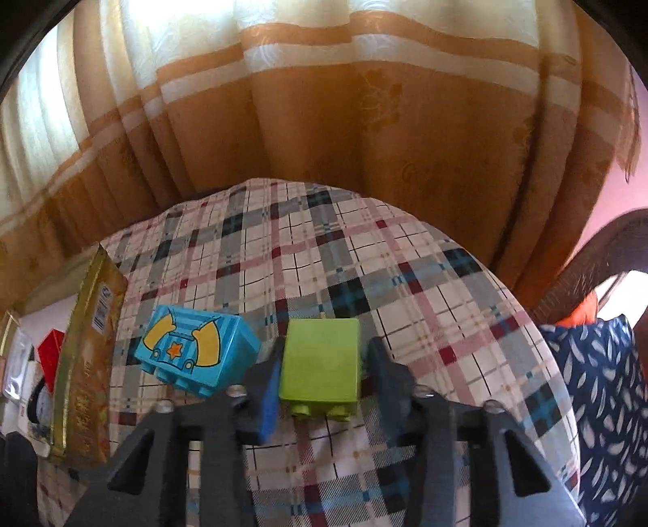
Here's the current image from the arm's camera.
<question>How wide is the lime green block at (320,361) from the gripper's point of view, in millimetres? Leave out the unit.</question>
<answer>33</answer>
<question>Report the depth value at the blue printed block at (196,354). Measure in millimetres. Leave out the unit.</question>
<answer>104</answer>
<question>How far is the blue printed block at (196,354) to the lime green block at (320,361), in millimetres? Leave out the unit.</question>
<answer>61</answer>
